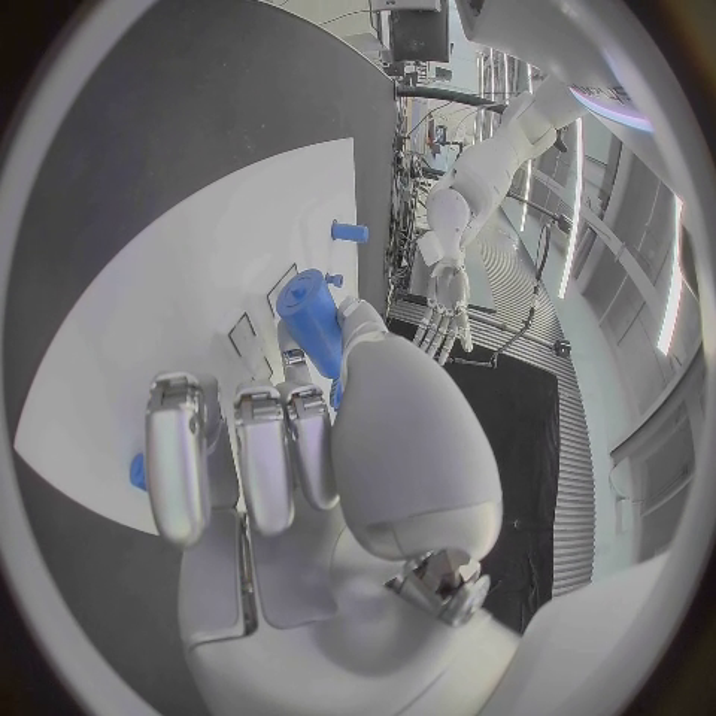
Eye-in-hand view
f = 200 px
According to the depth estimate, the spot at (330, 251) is 24 centimeters from the camera.
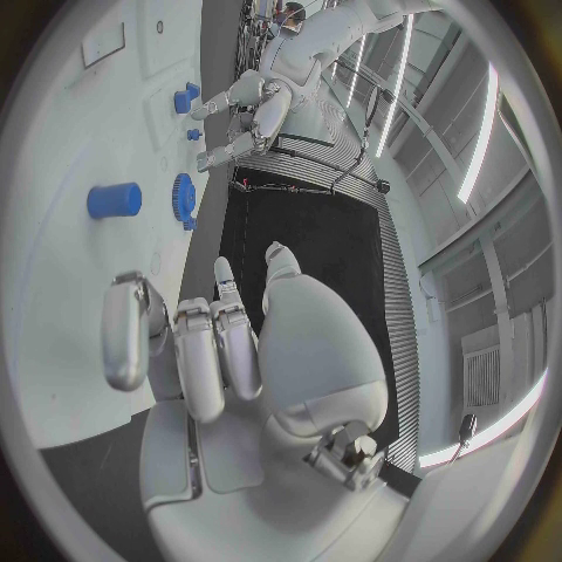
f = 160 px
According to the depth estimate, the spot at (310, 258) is 107 centimeters from the camera.
